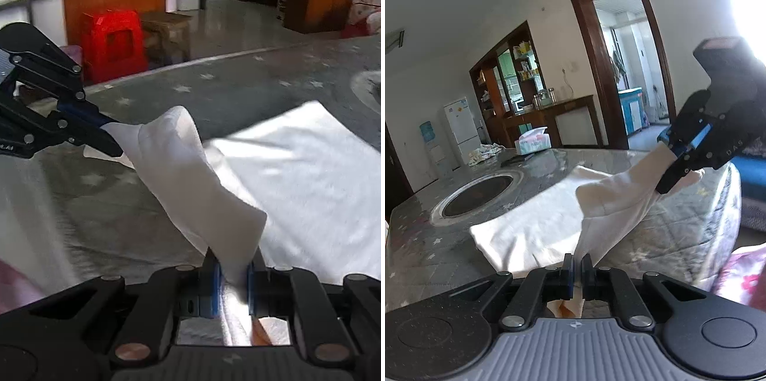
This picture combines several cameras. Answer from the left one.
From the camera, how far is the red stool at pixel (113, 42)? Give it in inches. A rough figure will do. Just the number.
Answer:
71
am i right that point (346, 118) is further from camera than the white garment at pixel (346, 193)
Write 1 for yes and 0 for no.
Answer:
1
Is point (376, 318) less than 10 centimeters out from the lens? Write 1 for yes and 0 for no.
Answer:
1
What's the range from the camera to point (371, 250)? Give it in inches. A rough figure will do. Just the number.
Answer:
10
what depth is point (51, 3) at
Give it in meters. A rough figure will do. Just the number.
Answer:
1.62
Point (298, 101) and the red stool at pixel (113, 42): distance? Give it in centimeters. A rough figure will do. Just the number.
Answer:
163
